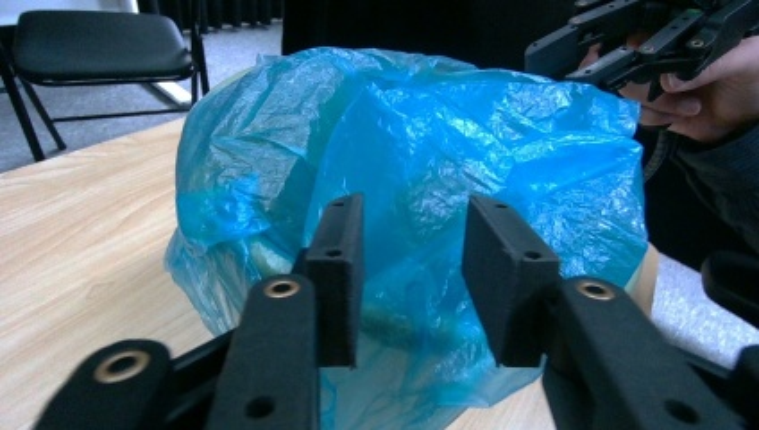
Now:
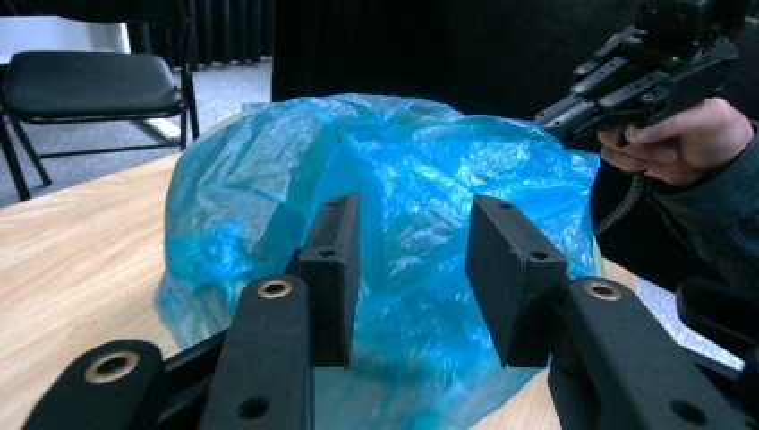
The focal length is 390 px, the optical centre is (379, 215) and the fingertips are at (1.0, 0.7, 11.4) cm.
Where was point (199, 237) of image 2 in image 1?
[213, 192]
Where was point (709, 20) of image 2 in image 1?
out of view
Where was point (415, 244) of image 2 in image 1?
[449, 210]
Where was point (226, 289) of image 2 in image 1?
[242, 249]
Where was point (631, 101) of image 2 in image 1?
[672, 47]
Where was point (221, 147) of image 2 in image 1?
[235, 98]
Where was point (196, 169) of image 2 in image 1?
[208, 122]
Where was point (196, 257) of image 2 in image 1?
[209, 213]
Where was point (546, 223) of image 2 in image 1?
[592, 183]
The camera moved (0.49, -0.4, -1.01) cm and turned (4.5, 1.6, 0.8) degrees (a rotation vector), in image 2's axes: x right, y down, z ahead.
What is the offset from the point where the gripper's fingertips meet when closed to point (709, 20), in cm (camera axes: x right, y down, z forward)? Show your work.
Match in image 1: out of view, so can't triangulate
Estimated depth ≈ 23.0 cm
Right of the camera ≈ 19.6 cm
Down from the camera ≈ -11.6 cm
From the fingertips = (right, down, depth) − fingertips = (19.6, -11.6, 23.0) − (1.0, 0.7, 11.4) = (18.6, -12.3, 11.6) cm
Would closing now pinch that exact spot? no
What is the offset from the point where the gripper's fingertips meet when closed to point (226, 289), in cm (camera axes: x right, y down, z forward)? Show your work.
Match in image 1: (242, 249)
Lens distortion: small
With the camera's turn undone = (242, 249) rotated by (-4.5, -1.6, -0.8) degrees = (229, 283)
Parallax in y = 283 − 289 = -6 px, too small to triangulate
Estimated depth ≈ 11.9 cm
Right of the camera = (x − centre x) × depth ÷ focal length = (226 − 379) × 11.9 ÷ 390 = -4.7 cm
Down from the camera = (y − centre y) × depth ÷ focal length = (289 − 215) × 11.9 ÷ 390 = 2.3 cm
From the fingertips = (right, down, depth) − fingertips = (-4.7, 2.3, 11.9) − (1.0, 0.7, 11.4) = (-5.7, 1.6, 0.5) cm
Would closing now pinch that exact spot? no
